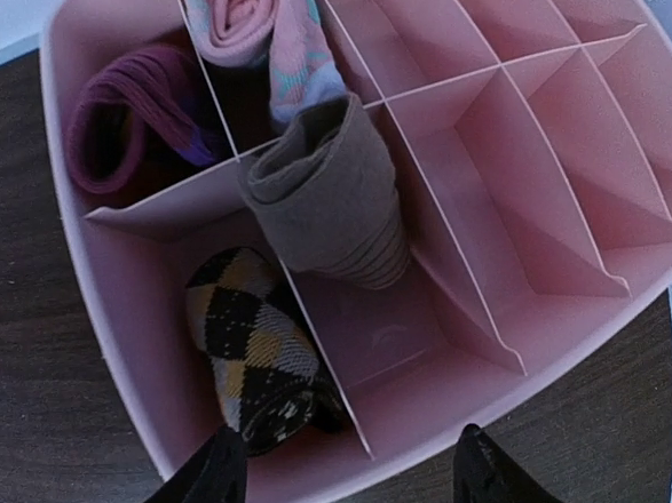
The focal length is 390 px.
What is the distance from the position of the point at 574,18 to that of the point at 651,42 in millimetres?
54

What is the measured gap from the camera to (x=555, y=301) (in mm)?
172

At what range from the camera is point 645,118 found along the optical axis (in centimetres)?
17.3

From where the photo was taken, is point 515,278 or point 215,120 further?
point 515,278

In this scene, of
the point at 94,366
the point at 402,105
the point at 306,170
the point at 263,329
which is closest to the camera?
the point at 306,170

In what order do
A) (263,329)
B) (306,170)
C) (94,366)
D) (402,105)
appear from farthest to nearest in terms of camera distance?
1. (94,366)
2. (402,105)
3. (263,329)
4. (306,170)

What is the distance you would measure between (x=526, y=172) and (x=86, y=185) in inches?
7.42

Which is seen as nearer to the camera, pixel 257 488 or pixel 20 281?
pixel 257 488

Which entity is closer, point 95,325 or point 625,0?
point 95,325

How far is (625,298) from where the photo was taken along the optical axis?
0.128 meters

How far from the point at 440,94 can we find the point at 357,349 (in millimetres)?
129

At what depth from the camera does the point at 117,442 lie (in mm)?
181

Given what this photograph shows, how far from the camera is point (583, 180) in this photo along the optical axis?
193 mm

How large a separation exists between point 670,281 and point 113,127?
23.2 centimetres

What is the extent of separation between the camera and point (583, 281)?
0.509ft

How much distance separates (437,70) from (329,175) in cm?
14.0

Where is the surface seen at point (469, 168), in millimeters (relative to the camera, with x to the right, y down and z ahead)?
(77, -48, 212)

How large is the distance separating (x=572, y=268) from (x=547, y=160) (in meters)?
0.052

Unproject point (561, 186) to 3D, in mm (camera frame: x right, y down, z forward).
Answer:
(101, -29, 153)

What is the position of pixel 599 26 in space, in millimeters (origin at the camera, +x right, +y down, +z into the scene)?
(164, -139, 175)

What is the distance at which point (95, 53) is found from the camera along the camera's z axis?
14.8 cm

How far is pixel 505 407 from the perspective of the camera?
11.4cm

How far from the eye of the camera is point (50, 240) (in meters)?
0.193
